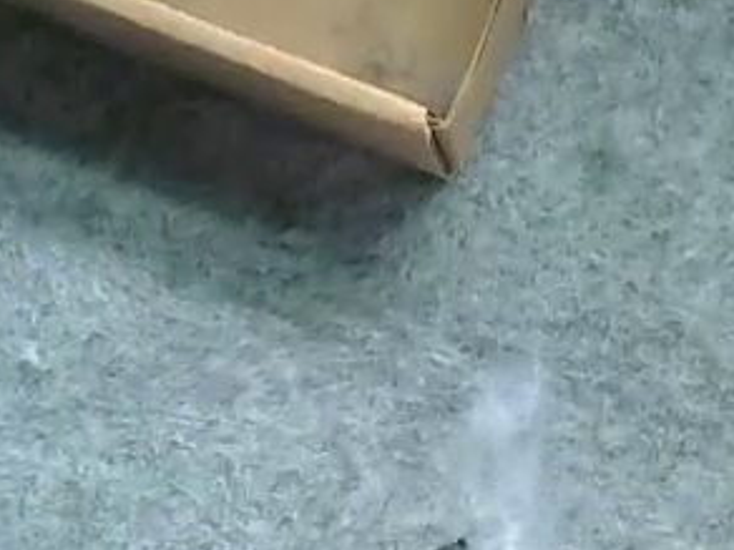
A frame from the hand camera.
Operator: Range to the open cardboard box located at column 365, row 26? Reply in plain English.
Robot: Roughly 25.3 cm.
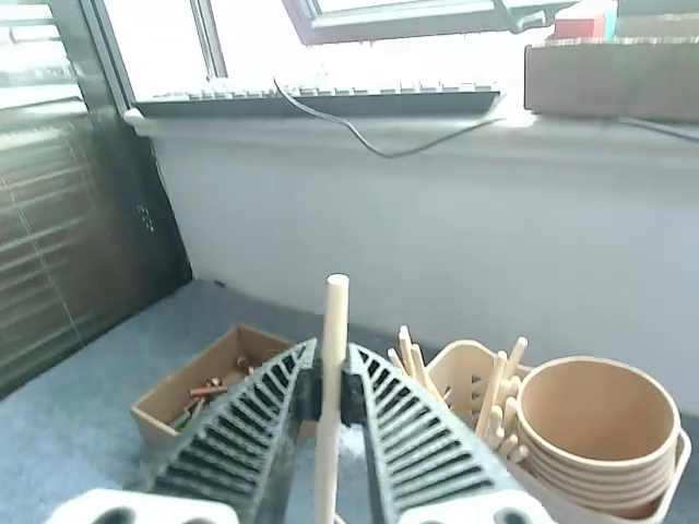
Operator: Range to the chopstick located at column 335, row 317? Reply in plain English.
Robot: Roughly 12.3 cm.
